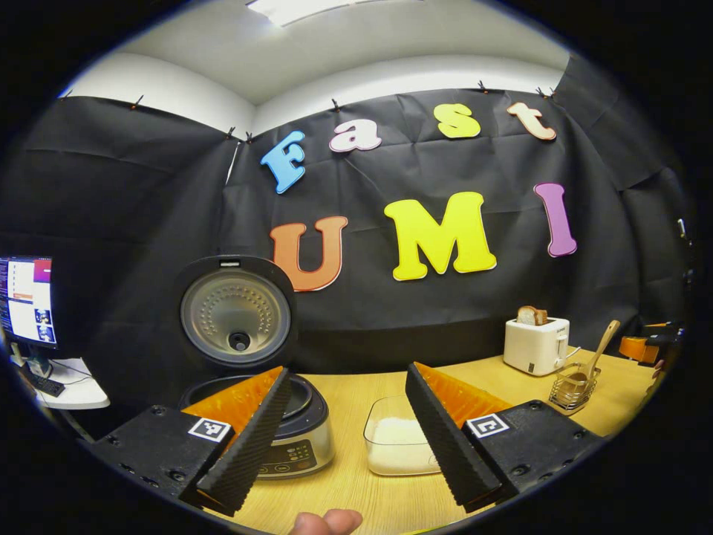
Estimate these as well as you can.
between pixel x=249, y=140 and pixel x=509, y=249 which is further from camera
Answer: Pixel x=249, y=140
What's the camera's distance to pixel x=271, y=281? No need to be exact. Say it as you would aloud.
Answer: Three hundred sixty-nine millimetres
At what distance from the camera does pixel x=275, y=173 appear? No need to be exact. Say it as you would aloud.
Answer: Nine hundred fifty-four millimetres
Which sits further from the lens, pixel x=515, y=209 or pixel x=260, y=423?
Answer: Pixel x=515, y=209
